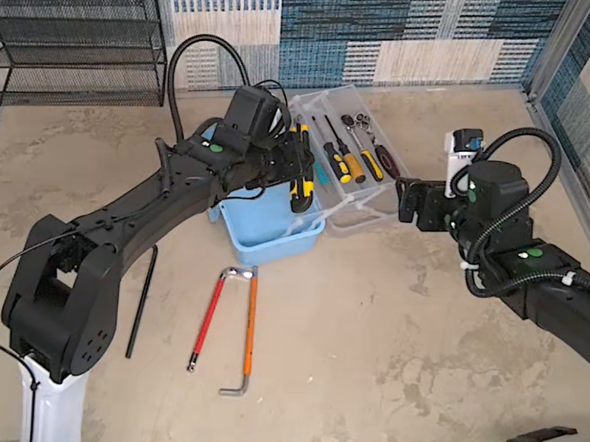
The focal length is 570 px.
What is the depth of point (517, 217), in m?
0.652
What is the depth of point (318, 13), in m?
1.139
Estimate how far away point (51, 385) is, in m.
0.544
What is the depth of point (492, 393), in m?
0.843
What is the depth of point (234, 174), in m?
0.686
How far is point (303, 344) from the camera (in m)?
0.887
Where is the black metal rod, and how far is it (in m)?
(129, 347), 0.890 m
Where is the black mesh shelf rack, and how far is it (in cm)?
(46, 21), 112.5 cm
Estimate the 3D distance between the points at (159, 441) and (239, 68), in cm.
54.1
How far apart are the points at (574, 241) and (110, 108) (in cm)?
91.8
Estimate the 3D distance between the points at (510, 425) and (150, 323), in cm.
55.0
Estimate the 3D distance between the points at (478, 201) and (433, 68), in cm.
63.3
